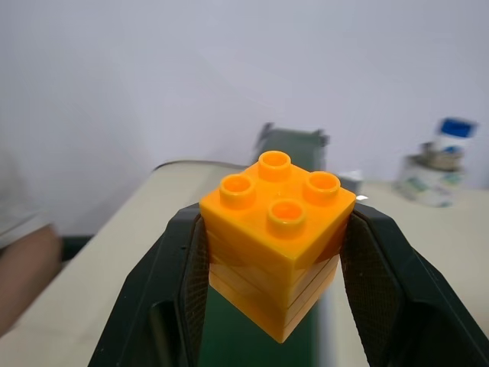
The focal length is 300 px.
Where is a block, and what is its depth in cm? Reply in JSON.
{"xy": [276, 217], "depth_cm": 7.4}
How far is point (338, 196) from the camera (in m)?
0.087
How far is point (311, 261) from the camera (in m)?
0.079
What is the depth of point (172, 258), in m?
0.068
